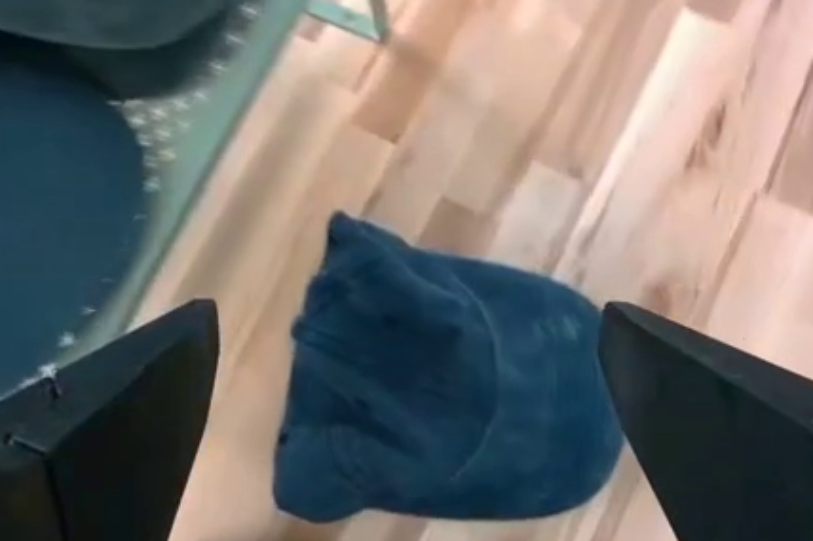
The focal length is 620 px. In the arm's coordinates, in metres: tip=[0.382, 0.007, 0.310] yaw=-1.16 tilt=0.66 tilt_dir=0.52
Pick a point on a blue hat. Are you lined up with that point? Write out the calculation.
Blue hat: pixel (453, 382)
Spot straight below the gripper: (409, 398)
Offset right in the picture ≈ 0.026 m
Offset up in the picture ≈ 0.009 m
Picture right, in the arm's axes = (cos(yaw), sin(yaw)) = (cos(-1.16), sin(-1.16)) = (0.399, -0.917)
Picture up, in the arm's axes = (-sin(yaw), cos(yaw)) = (0.917, 0.399)
Move = offset right * picture right + offset up * picture up = 0.026 * (0.399, -0.917) + 0.009 * (0.917, 0.399) = (0.019, -0.020) m
New position = tip + move = (0.382, 0.007) + (0.019, -0.020) = (0.401, -0.013) m
Length of the move = sqrt(0.019^2 + (-0.020)^2) = 0.028 m
Lined up (within 0.02 m)? 0.028 >= 0.02, so no
